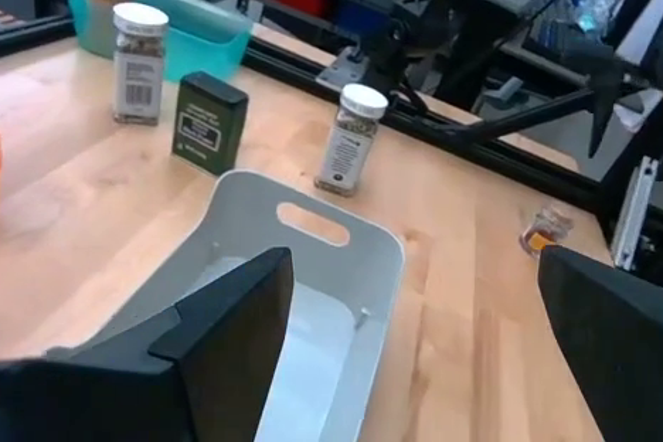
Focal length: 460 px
If you ran np.flipud on the photo, which side would the white-lidded jar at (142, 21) appear on, right or left?
1) left
2) right
1

If the photo were rotated a quarter turn counterclockwise, would the white-lidded jar end up nearer the top or bottom?
1) top
2) bottom
2

